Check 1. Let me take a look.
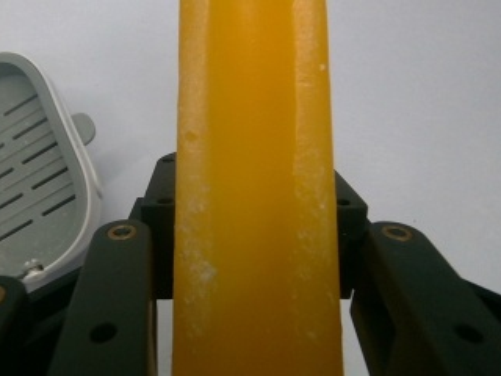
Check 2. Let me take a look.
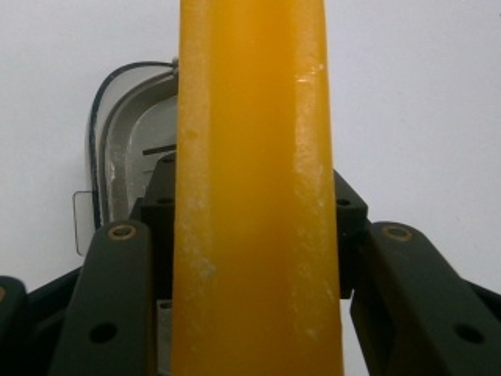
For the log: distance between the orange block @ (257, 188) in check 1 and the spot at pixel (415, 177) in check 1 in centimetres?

Approx. 22.0 centimetres

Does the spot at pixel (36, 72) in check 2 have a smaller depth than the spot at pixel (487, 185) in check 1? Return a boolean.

True

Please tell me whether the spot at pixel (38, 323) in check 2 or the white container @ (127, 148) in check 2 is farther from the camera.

The white container @ (127, 148) in check 2

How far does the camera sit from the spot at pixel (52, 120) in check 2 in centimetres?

Approx. 16.5 centimetres

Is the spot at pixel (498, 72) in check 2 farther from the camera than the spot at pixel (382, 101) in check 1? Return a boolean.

False

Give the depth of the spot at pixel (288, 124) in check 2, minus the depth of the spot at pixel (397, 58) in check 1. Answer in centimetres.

-20.6 centimetres

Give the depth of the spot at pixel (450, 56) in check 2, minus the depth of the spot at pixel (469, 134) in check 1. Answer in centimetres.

-5.1 centimetres

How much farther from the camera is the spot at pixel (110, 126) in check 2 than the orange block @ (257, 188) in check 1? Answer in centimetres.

6.1 centimetres

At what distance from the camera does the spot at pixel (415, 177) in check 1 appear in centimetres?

Approx. 25.9 centimetres

